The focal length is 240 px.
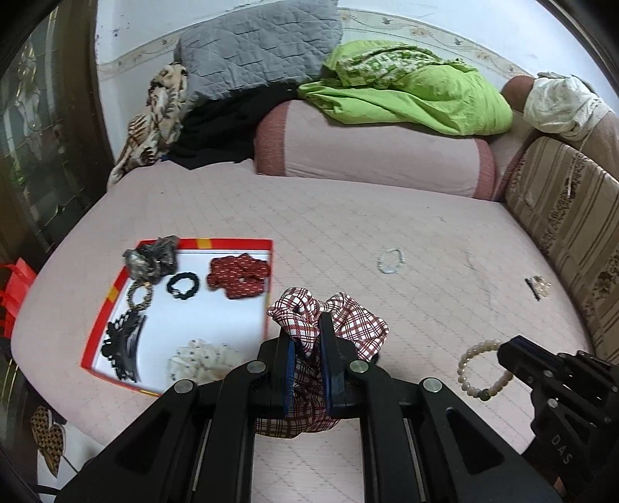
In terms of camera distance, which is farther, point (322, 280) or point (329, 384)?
point (322, 280)

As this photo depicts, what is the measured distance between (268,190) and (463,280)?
48.8 cm

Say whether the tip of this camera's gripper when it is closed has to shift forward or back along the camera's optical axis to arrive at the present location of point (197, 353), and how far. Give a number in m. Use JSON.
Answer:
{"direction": "forward", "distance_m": 0.096}

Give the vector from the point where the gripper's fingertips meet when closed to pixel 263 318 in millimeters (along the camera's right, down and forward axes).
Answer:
(-59, 45, 175)

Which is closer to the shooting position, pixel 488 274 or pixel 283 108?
pixel 488 274

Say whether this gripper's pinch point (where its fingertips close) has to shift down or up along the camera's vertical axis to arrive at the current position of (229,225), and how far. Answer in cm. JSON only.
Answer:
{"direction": "up", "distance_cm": 10.2}

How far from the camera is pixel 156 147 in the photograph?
651 mm

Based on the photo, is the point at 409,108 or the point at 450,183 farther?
the point at 450,183

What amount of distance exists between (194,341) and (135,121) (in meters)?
0.84

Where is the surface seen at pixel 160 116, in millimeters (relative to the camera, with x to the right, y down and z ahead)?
(-504, -486, 589)

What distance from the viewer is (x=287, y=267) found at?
386 mm

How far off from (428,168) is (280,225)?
0.49m

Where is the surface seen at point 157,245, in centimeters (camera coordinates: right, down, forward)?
(-25.0, -2.3, 33.7)

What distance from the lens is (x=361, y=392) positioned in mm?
69

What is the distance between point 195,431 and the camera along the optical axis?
0.05 metres

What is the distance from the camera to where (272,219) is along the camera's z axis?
0.48 meters

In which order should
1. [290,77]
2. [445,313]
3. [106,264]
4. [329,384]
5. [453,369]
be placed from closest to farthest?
[329,384] → [453,369] → [445,313] → [106,264] → [290,77]

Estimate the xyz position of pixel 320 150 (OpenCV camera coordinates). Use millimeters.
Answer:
(36, -306, 622)

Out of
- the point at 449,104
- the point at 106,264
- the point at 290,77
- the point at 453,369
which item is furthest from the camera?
the point at 290,77

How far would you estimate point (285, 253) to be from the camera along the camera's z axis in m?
0.41

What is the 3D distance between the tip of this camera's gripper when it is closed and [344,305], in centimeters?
2.2

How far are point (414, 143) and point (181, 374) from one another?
2.446 ft

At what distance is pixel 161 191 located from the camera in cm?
56.0

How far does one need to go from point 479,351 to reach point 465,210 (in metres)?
0.56

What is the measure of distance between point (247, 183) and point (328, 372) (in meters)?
0.61

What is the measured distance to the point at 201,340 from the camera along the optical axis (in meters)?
0.26

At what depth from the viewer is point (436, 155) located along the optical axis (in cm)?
59.2
